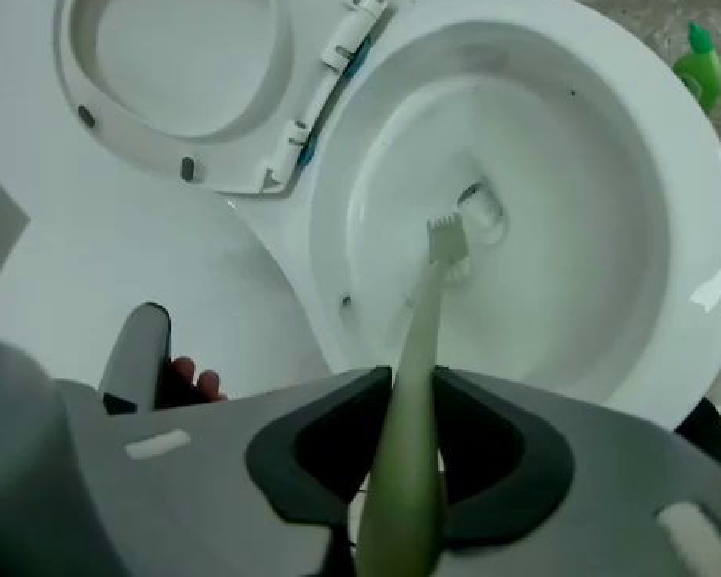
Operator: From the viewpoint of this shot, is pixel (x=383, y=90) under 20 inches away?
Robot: Yes
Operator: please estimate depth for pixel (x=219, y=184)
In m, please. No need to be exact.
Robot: 0.31 meters, roughly.
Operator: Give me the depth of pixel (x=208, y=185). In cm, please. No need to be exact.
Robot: About 31 centimeters from the camera.
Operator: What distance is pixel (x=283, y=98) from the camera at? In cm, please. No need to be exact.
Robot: Roughly 23 centimeters from the viewpoint.
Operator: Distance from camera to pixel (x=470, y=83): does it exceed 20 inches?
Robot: No
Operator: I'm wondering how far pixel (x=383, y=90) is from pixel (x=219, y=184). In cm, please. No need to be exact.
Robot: That's roughly 26 centimeters.
